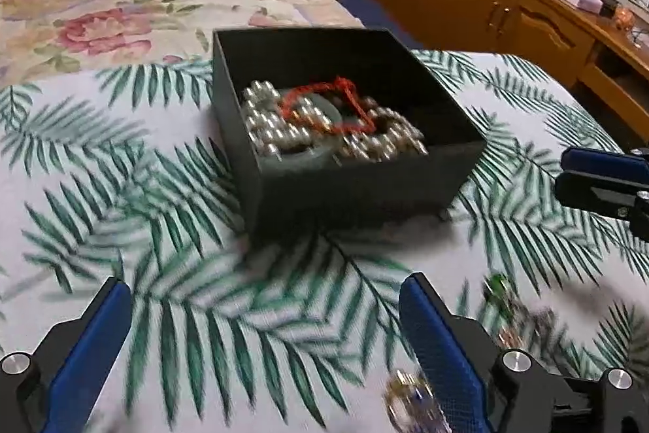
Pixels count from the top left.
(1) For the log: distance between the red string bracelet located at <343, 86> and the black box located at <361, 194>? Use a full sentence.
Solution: Measured point to point, the red string bracelet located at <343, 86> and the black box located at <361, 194> are 10.8cm apart.
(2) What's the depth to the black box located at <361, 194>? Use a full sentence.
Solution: From the viewpoint of this photo, the black box located at <361, 194> is 18.9cm away.
